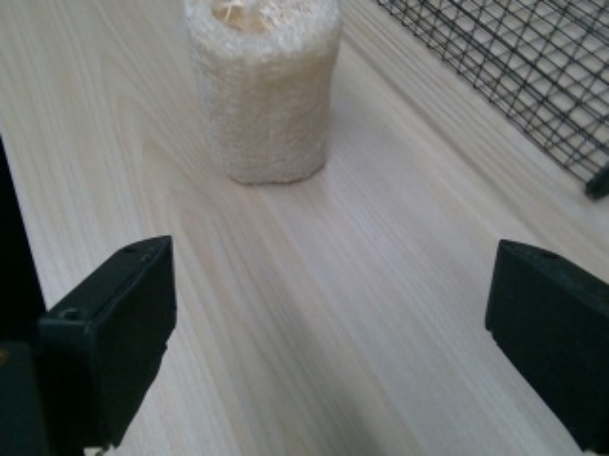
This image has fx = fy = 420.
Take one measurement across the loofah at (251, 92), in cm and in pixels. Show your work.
Real size ~ 5.2 cm
Opposite edges: (200, 92), (328, 92)
Size in the image = 328 - 200 = 128 px
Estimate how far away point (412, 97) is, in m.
0.232
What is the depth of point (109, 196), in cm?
20.5
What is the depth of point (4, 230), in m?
0.324
